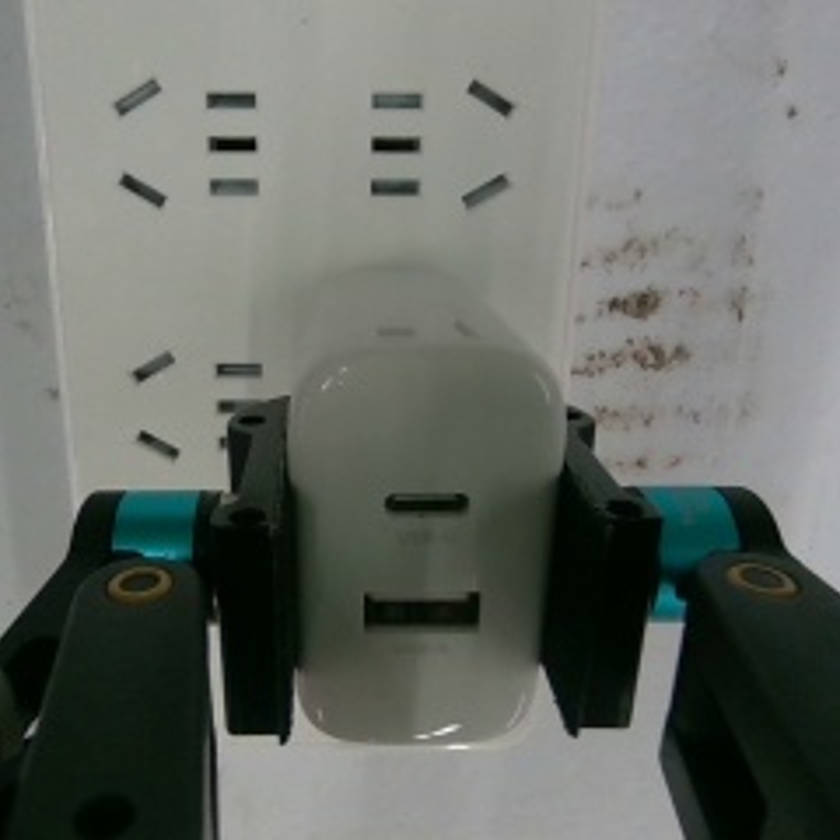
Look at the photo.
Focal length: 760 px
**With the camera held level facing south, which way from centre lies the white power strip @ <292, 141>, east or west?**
East

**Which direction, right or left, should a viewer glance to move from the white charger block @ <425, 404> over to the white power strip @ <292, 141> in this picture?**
Left

